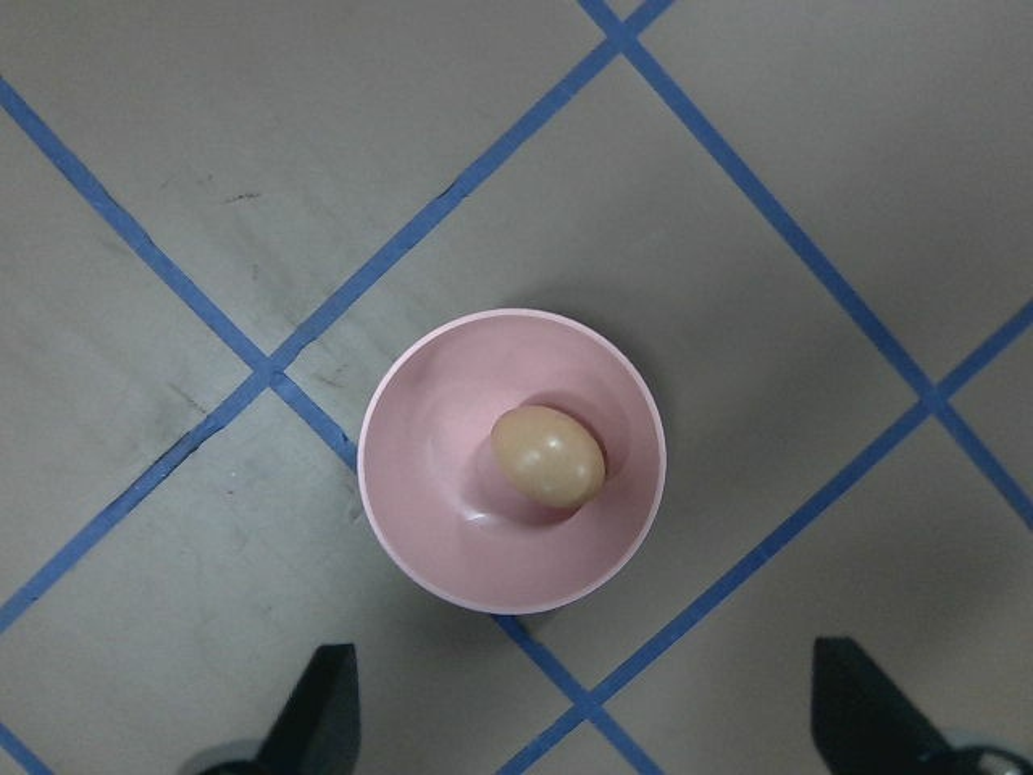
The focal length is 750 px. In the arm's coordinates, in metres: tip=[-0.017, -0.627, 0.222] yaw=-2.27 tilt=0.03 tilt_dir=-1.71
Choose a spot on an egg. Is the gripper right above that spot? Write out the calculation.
Egg: pixel (551, 459)
Spot straight below the gripper: (538, 476)
Offset right in the image ≈ 0.006 m
Offset up in the image ≈ 0.009 m
Image right, in the arm's axes = (cos(yaw), sin(yaw)) = (cos(-2.27), sin(-2.27)) = (-0.644, -0.765)
Image up, in the arm's axes = (-sin(yaw), cos(yaw)) = (0.765, -0.644)
Move = offset right · image right + offset up · image up = 0.006 · (-0.644, -0.765) + 0.009 · (0.765, -0.644) = (0.003, -0.010) m
Target = tip + move = (-0.017, -0.627) + (0.003, -0.010) = (-0.014, -0.637) m
Length of the move = √(0.003² + (-0.010)²) = 0.010 m
Lined up (within 0.02 m)? 0.010 < 0.02, so yes
